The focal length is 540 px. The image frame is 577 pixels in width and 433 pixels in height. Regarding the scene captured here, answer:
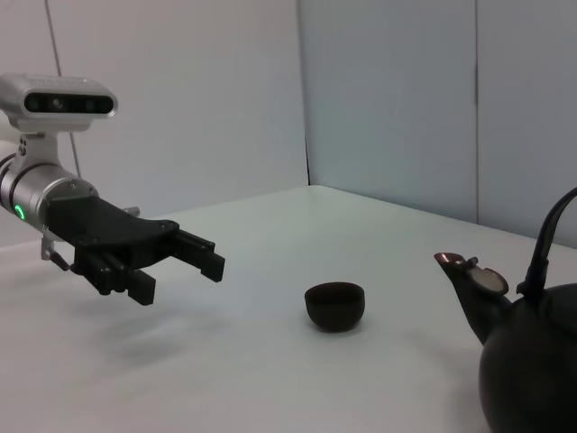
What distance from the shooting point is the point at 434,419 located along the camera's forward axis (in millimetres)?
337

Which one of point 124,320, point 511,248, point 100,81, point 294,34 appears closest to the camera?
point 124,320

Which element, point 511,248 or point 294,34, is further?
point 294,34

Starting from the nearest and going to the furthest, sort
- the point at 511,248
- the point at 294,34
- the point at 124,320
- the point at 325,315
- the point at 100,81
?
the point at 325,315 < the point at 124,320 < the point at 511,248 < the point at 100,81 < the point at 294,34

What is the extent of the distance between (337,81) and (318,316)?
0.543 metres

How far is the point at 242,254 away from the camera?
66.5cm

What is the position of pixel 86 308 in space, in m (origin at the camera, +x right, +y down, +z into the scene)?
(-0.205, 0.089, 0.542)

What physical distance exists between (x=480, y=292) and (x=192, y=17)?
67.5 cm

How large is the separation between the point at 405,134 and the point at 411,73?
0.087 metres

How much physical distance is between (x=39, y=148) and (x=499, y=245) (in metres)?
0.488

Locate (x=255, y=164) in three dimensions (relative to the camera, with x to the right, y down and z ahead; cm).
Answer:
(-6.8, -9.3, 95.5)

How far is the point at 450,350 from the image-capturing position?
1.355 ft

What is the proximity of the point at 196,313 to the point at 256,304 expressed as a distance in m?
0.056

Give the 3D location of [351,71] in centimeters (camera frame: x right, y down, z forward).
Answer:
(8.9, -22.9, 85.9)

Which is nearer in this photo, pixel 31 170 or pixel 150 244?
pixel 150 244

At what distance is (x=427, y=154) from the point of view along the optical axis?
2.514 feet

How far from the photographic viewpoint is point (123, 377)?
410 mm

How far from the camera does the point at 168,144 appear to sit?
2.836 feet

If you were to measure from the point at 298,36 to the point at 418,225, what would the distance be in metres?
0.421

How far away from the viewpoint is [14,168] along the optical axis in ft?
1.511

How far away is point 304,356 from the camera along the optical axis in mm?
418

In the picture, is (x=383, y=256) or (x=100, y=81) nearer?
(x=383, y=256)

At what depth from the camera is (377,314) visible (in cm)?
48.0
